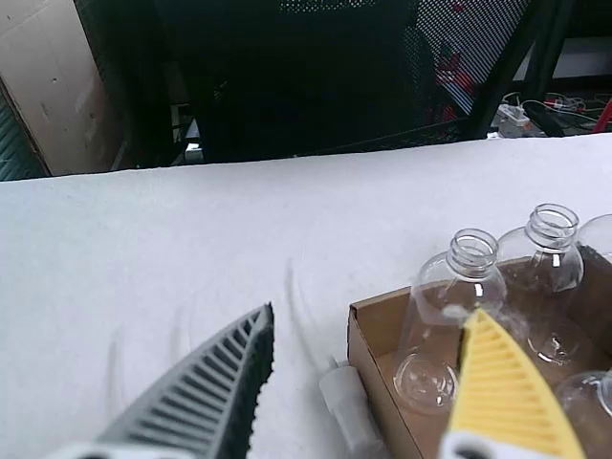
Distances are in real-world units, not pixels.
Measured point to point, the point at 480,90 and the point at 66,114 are 35 in apart.
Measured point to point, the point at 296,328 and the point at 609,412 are 8 in apart.
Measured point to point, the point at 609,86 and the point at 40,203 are 84 in apart.
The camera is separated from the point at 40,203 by 18 in.
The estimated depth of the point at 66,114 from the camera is 39 in.
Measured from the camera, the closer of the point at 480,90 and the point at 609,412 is the point at 609,412.
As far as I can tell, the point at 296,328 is 12 in from the camera.
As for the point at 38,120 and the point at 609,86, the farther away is the point at 609,86.
